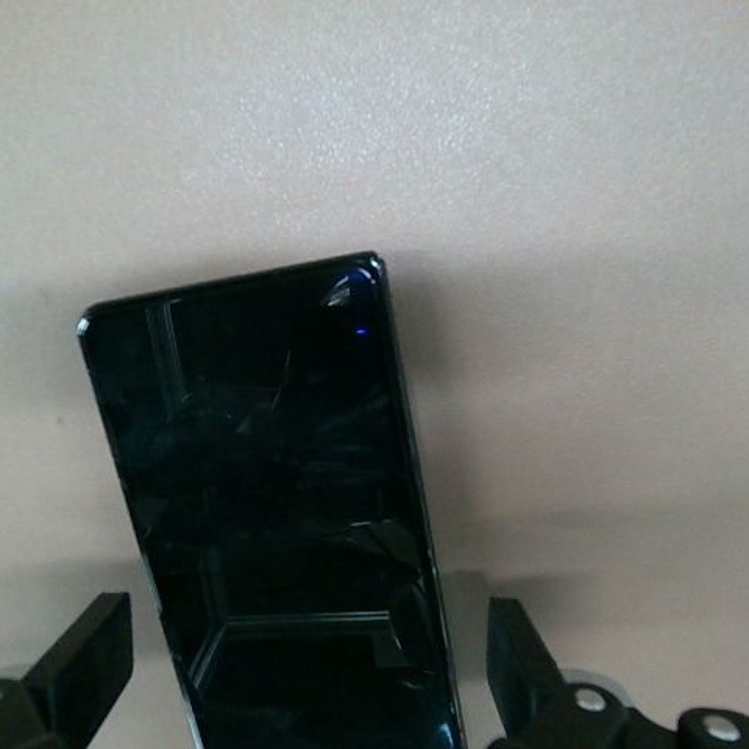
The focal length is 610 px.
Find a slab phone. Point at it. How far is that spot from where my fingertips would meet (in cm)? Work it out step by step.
Where the fingertips would meet: pixel (311, 610), depth ≈ 16.4 cm
Slab phone: pixel (275, 500), depth ≈ 13.1 cm
Ahead = object depth - fingertip depth = 13.1 - 16.4 = -3.3 cm
Right of the fingertips ≈ -0.6 cm
Down from the fingertips ≈ -3.7 cm
Total distance = √(ahead² + right² + down²) = √((-3.3)² + (-0.6)² + (-3.7)²) = 5.0 cm
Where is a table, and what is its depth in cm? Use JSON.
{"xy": [595, 236], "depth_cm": 13.4}
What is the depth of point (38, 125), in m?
0.131
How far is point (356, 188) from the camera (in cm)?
13.3
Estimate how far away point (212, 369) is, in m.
0.125
